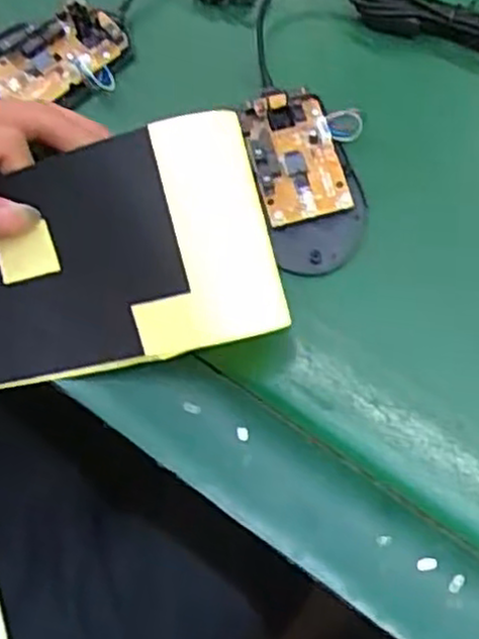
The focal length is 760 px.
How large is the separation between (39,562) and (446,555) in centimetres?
27.1

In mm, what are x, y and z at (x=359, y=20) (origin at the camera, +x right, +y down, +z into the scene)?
(70, -175, 445)

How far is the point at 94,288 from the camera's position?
1.213 feet

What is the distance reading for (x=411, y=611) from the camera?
330 mm

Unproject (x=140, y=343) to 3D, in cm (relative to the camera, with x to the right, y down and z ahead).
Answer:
(-4.7, 1.2, 36.3)

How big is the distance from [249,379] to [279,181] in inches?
4.22

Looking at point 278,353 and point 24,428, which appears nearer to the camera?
point 278,353

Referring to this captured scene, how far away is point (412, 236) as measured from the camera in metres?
0.58

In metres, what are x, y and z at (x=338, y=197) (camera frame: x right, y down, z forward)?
(0.051, -0.064, 0.395)

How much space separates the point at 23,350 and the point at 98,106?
14.9 centimetres

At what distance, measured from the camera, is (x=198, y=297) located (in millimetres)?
343

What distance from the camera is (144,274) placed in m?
0.35

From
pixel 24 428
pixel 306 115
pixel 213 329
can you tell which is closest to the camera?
pixel 213 329

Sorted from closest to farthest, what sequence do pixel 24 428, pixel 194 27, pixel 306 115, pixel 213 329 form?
pixel 213 329
pixel 306 115
pixel 194 27
pixel 24 428

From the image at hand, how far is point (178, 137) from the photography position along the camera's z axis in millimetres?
335

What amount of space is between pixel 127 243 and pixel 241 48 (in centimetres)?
16.8

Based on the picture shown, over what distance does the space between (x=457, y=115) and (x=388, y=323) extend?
0.24 metres

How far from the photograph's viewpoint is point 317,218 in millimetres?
394

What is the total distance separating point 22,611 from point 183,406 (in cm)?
19.7

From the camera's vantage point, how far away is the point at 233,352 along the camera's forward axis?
374 mm

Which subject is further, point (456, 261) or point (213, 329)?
point (456, 261)

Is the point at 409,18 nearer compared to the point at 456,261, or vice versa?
the point at 409,18

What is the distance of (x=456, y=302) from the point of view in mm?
621
